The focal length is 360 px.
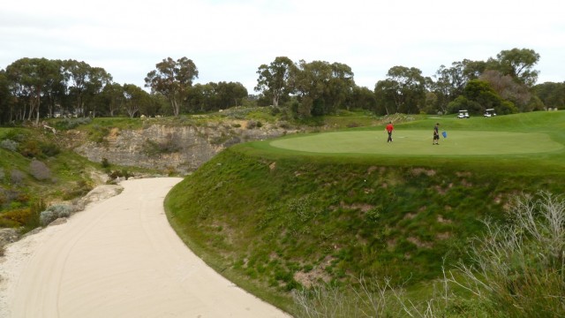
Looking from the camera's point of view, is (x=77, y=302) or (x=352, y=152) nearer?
(x=77, y=302)

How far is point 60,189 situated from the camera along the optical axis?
4059cm

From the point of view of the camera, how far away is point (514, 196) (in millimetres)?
13727

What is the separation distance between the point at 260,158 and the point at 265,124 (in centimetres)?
4313

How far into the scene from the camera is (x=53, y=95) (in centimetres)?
7069

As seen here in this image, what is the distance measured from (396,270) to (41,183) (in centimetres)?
4237

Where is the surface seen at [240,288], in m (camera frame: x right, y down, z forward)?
(-1.73, 5.34, 14.88)

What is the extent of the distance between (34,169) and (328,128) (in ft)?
150

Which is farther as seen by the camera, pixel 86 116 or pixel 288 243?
pixel 86 116

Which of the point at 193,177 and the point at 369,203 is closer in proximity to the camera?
the point at 369,203

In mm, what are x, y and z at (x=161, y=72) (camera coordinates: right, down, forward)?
(-24611, -17579, 73562)

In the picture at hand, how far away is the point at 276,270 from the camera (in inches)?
595

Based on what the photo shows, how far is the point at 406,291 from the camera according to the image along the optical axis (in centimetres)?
1225

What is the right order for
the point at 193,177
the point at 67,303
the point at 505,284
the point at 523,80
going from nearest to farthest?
the point at 505,284
the point at 67,303
the point at 193,177
the point at 523,80

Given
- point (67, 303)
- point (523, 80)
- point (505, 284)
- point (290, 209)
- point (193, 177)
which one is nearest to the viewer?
point (505, 284)

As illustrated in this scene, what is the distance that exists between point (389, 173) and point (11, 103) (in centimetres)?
6593

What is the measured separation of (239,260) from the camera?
16.8 m

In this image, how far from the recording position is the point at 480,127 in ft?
127

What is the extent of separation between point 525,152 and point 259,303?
49.0ft

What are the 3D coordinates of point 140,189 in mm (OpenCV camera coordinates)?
(-15145, 3255, 38500)

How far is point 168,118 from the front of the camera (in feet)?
218

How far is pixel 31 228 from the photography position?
25453 mm

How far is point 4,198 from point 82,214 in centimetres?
1109
